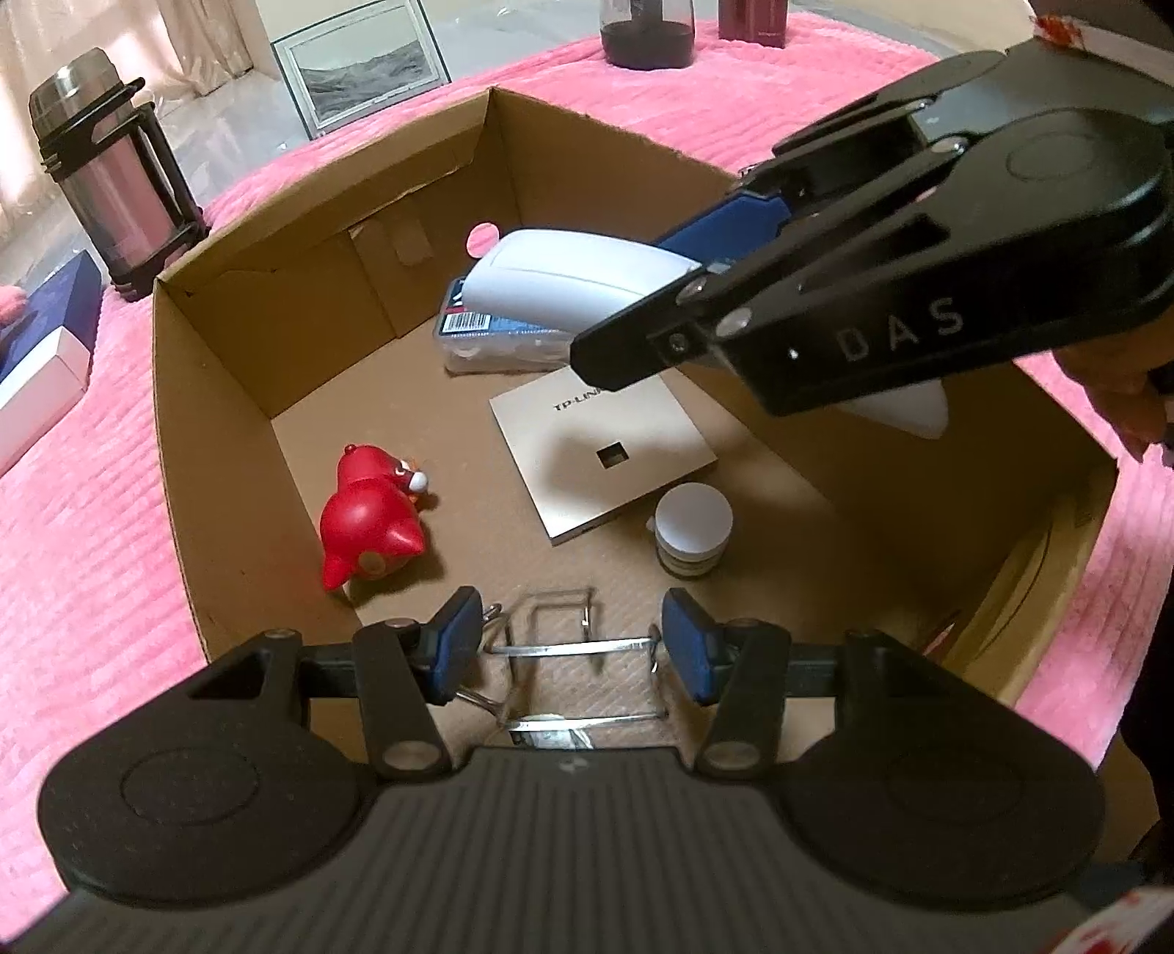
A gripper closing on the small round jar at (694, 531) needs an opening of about 0.031m.
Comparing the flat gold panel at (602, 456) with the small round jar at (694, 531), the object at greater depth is the flat gold panel.
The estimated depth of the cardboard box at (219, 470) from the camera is 0.178m.
